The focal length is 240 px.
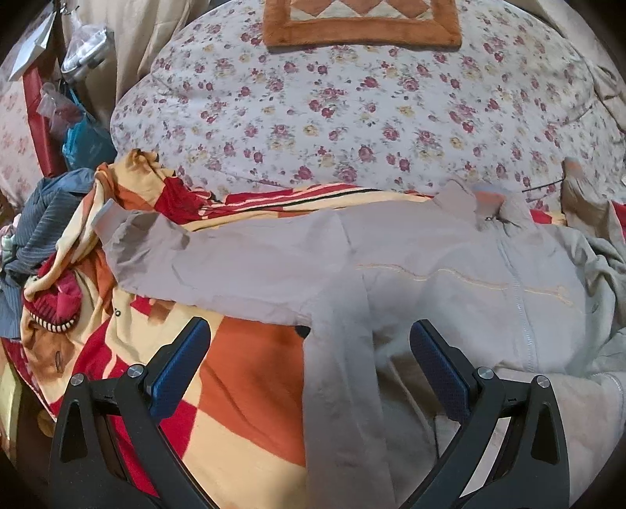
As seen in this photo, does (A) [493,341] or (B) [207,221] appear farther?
(B) [207,221]

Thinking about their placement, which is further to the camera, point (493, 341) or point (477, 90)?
point (477, 90)

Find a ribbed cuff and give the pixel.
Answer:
[107,217]

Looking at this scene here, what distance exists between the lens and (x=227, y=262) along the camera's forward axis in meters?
0.273

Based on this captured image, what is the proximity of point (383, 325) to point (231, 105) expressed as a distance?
20.04 inches

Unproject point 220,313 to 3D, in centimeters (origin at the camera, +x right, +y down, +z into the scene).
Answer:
(-8.7, 5.5, 22.0)

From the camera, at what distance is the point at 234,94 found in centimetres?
41.9

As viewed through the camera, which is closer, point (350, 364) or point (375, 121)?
point (350, 364)

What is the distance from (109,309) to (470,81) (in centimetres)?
73.8

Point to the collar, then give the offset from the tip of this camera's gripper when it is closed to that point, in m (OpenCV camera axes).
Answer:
(485, 199), offset (0.294, -0.129, 0.186)

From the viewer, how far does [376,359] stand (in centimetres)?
15.4

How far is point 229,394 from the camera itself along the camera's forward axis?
0.166 meters

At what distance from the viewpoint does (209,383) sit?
0.174 m

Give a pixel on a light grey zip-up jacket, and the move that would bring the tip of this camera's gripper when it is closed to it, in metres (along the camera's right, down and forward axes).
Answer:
(449, 274), offset (0.136, -0.018, 0.076)

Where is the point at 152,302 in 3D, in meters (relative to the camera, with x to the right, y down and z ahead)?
(-0.209, 0.060, 0.266)

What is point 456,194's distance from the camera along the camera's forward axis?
0.314m

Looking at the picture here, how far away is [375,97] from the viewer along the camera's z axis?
13.80 inches

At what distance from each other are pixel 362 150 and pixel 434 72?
23.0cm

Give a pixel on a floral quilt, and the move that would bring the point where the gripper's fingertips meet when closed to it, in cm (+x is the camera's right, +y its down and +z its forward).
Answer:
(352, 109), offset (7.5, -29.3, 23.4)

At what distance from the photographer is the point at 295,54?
350mm

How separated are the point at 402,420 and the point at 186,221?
445 mm

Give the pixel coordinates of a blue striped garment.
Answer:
(47,219)

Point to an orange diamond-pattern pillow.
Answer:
[363, 23]
